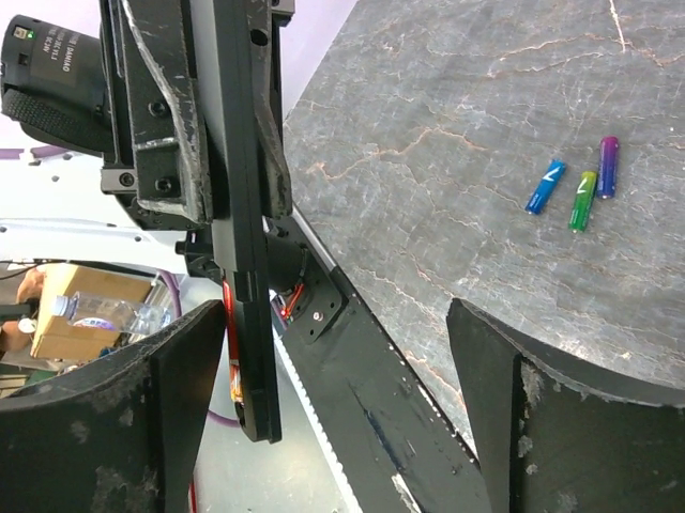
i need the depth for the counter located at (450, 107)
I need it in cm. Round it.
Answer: 41
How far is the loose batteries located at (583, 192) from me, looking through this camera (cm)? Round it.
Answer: 29
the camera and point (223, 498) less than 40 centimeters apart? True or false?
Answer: false
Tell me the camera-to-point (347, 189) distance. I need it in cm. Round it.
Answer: 49
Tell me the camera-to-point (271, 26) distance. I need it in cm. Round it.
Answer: 16
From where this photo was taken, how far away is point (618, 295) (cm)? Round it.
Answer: 27
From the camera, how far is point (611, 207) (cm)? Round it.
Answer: 28
